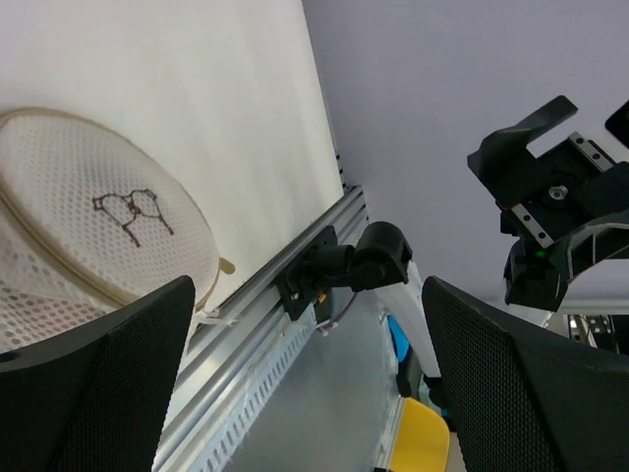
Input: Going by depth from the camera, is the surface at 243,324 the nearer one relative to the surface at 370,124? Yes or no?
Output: yes
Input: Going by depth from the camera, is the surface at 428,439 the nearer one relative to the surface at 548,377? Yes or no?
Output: no
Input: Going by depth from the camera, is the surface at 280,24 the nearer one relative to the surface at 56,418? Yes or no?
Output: no
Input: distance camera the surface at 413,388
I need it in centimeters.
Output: 96.8 centimeters
